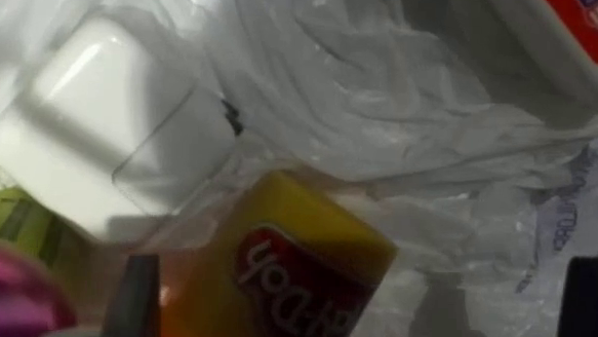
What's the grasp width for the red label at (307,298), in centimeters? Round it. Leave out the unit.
2
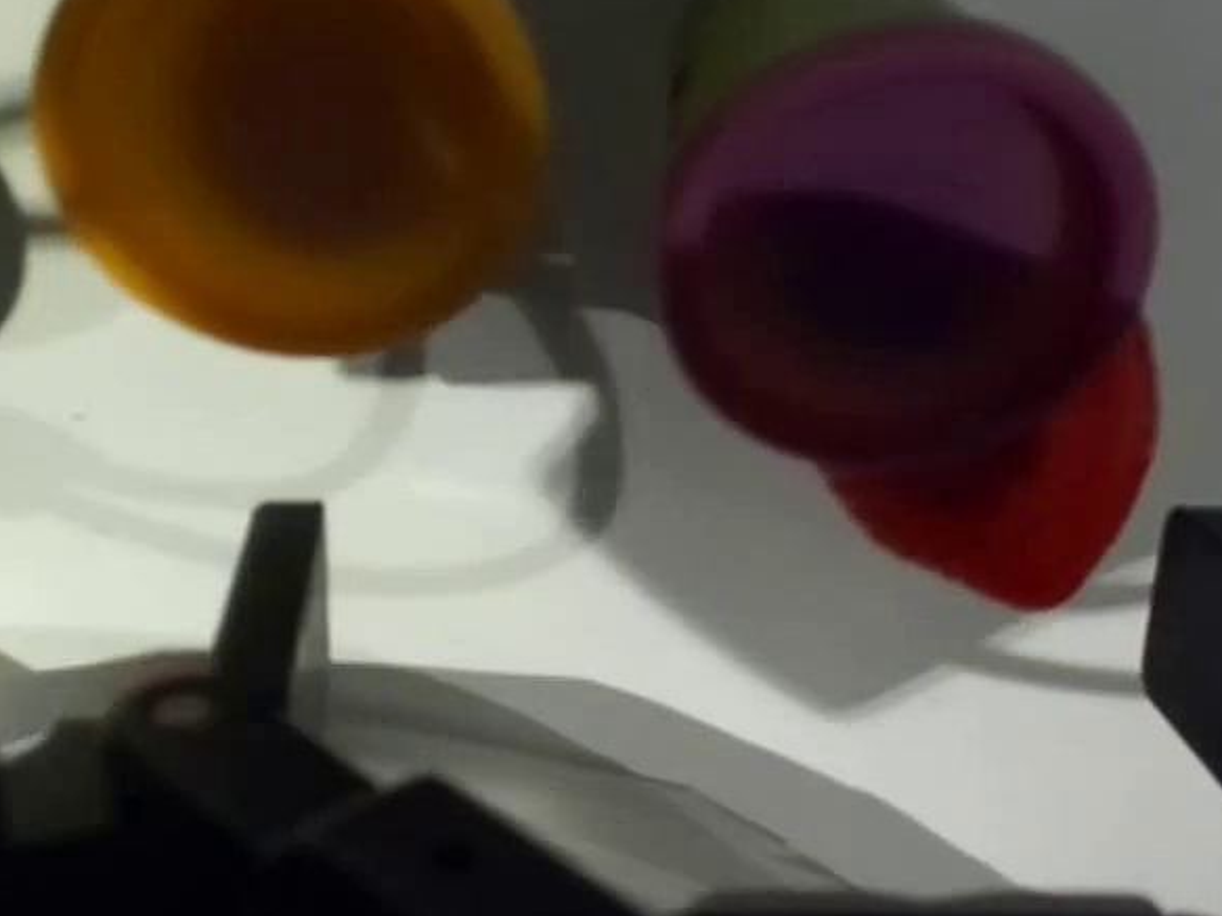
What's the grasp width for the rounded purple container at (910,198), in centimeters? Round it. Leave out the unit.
5
